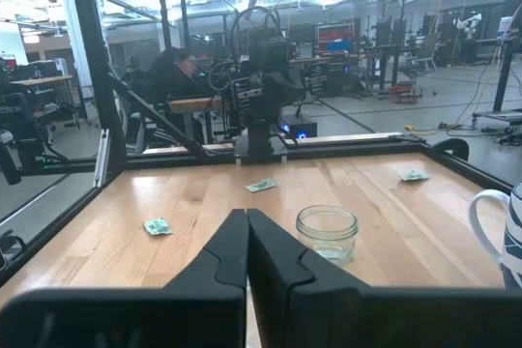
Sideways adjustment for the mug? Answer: It comes to 10.3 in right.
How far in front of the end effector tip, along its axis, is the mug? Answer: 5.8 in along the approach axis.
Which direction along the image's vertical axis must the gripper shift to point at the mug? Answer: Nudge it down.
